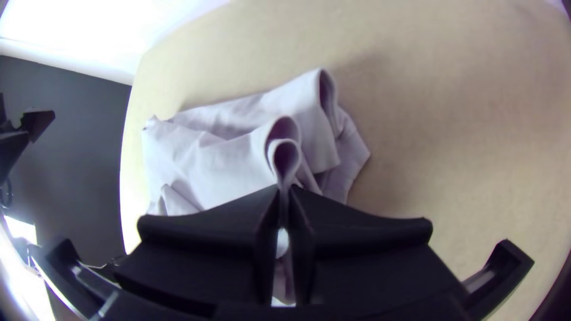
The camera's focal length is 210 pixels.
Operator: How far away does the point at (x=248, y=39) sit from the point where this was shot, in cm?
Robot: Looks like 22.2 centimeters.
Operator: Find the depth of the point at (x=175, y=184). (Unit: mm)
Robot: Roughly 182 millimeters.
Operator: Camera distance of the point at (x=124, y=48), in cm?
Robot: The depth is 49.1 centimeters.
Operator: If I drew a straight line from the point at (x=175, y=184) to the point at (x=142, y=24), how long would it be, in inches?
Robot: Roughly 17.6 inches in a straight line.
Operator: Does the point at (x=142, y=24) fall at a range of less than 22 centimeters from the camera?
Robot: no
